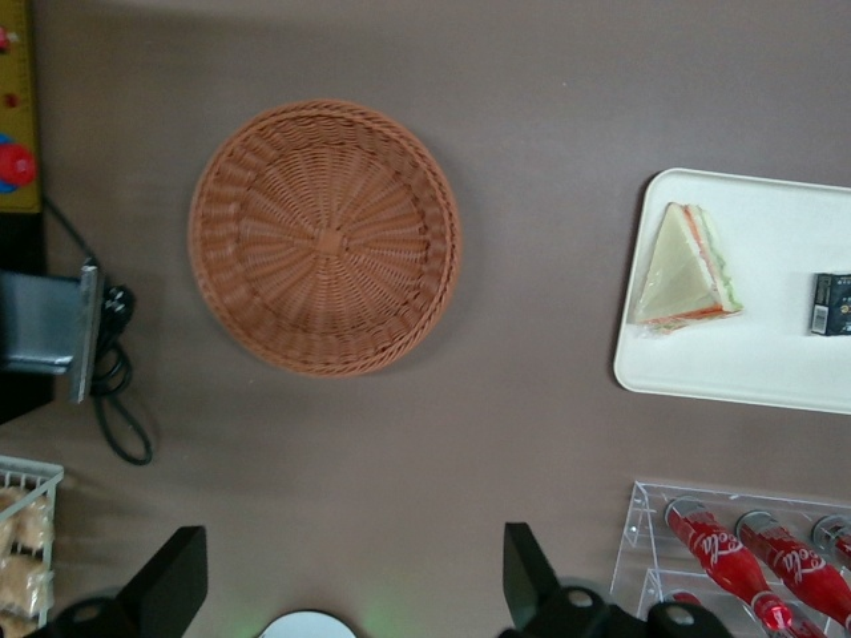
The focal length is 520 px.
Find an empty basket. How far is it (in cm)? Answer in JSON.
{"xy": [325, 235], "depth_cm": 59.0}
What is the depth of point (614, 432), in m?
0.64
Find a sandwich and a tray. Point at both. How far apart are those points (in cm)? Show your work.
Sandwich: pixel (685, 269), depth: about 58.6 cm
Tray: pixel (771, 360), depth: about 62.4 cm
Difference in the image plane: about 16.5 cm
Depth difference = 62.4 - 58.6 = 3.8 cm
Distance = sqrt(difference in the image plane^2 + depth difference^2) = sqrt(16.5^2 + 3.8^2) = 16.9 cm
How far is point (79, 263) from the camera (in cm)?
60.4
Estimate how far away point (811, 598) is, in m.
0.52
